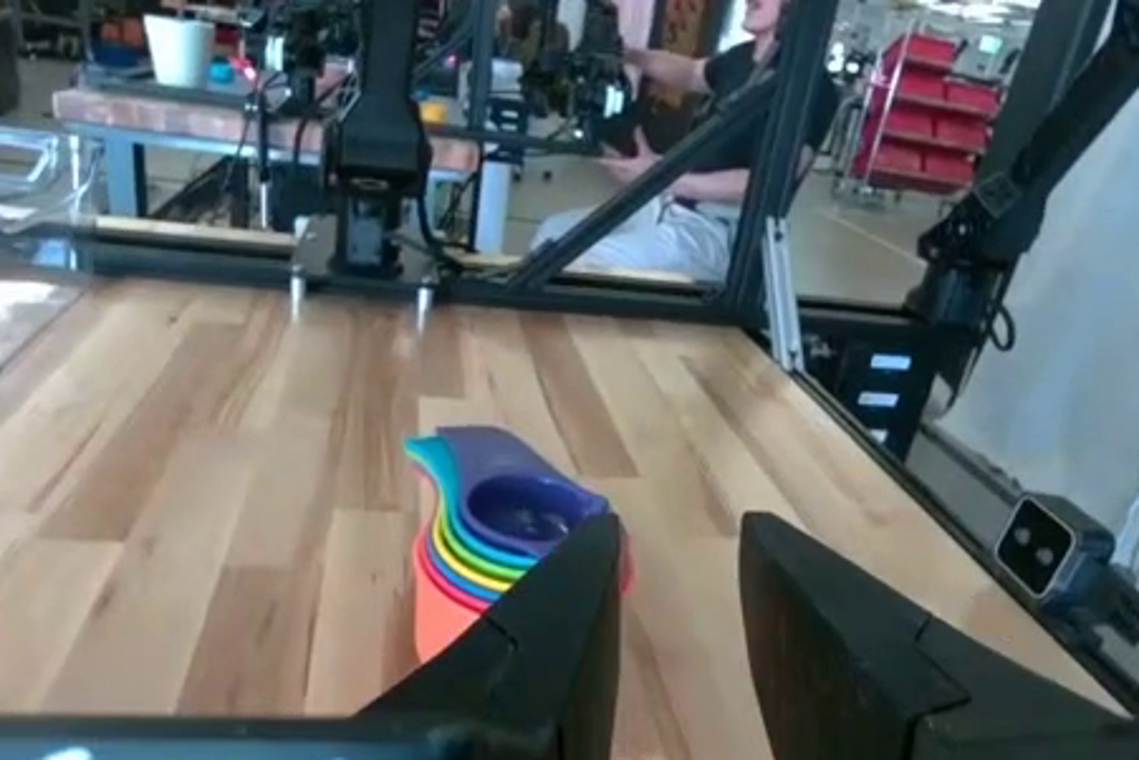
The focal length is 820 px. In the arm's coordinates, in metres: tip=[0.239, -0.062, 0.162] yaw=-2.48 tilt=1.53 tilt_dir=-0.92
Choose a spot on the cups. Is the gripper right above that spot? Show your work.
Cups: at (503, 539)
Spot straight below the gripper: below the image
Offset right in the image ≈ -0.035 m
Offset up in the image ≈ 0.164 m
Image right, in the arm's axes = (cos(yaw), sin(yaw)) = (cos(-2.48), sin(-2.48)) = (-0.789, -0.614)
Image up, in the arm's axes = (-sin(yaw), cos(yaw)) = (0.614, -0.789)
Move = offset right × image right + offset up × image up = -0.035 × (-0.789, -0.614) + 0.164 × (0.614, -0.789) = (0.128, -0.108) m
Target = tip + move = (0.239, -0.062) + (0.128, -0.108) = (0.367, -0.170) m
Length of the move = √(0.128² + (-0.108)²) = 0.167 m
Lined up (within 0.02 m)? 0.167 ≥ 0.02, so no
